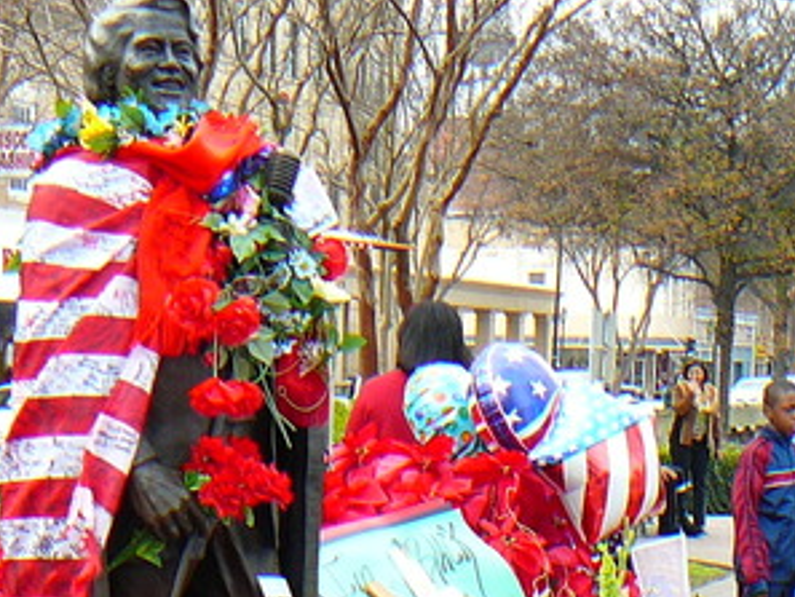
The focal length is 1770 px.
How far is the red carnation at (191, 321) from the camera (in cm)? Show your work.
Endpoints: (200, 277), (185, 353)
Physical size ≈ 17.6 cm
Apparent size = √((200 − 185)² + (353 − 277)²) = 77 px
Depth = focal length × physical size / apparent size = 1770 × 17.6 / 77 = 404.6 cm
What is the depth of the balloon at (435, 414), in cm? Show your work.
Endpoints: (457, 364), (457, 455)
Physical size ≈ 30.9 cm
Apparent size = 455 − 364 = 91 px
Depth = focal length × physical size / apparent size = 1770 × 30.9 / 91 = 601.0 cm
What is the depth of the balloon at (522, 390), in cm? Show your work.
Endpoints: (518, 343), (519, 452)
Physical size ≈ 35.4 cm
Apparent size = √((519 − 518)² + (452 − 343)²) = 109 px
Depth = focal length × physical size / apparent size = 1770 × 35.4 / 109 = 574.8 cm
